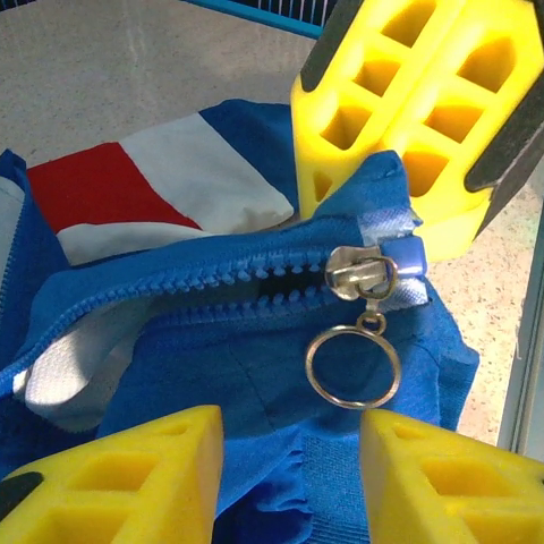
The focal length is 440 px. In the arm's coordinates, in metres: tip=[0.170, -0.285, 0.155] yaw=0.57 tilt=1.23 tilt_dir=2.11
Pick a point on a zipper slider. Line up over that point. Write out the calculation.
Zipper slider: at (363, 272)
Where the gripper would land: (266, 534)
Error right in the image ≈ 0.011 m
Error up in the image ≈ 0.021 m
Image right, in the arm's axes = (cos(yaw), sin(yaw)) = (cos(0.57), sin(0.57)) = (0.842, 0.540)
Image up, in the arm's axes = (-sin(yaw), cos(yaw)) = (-0.540, 0.842)
Move = error right × image right + error up × image up = 0.011 × (0.842, 0.540) + 0.021 × (-0.540, 0.842) = (-0.002, 0.024) m
Goal = tip + move = (0.170, -0.285) + (-0.002, 0.024) = (0.168, -0.261) m
Length of the move = √((-0.002)² + 0.024²) = 0.024 m
Lined up to begin with (within 0.02 m)? 0.024 ≥ 0.02, so no
